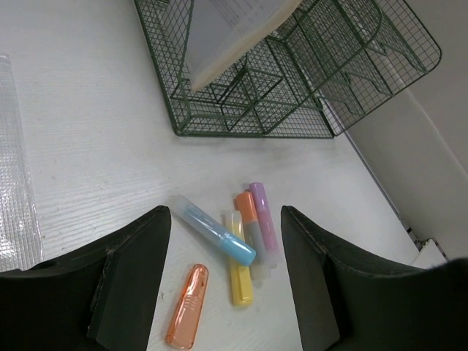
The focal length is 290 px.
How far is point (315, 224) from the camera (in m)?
0.11
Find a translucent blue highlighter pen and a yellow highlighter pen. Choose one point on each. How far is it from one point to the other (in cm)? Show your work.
Translucent blue highlighter pen: at (180, 206), depth ≈ 33.8 cm
Yellow highlighter pen: at (241, 281), depth ≈ 33.3 cm
Difference across the image ≈ 11.3 cm
Depth difference = 33.8 - 33.3 = 0.5 cm
Straight-line distance = sqrt(difference across the image^2 + depth difference^2) = sqrt(11.3^2 + 0.5^2) = 11.3 cm
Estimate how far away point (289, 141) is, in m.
0.55
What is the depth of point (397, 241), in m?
0.59
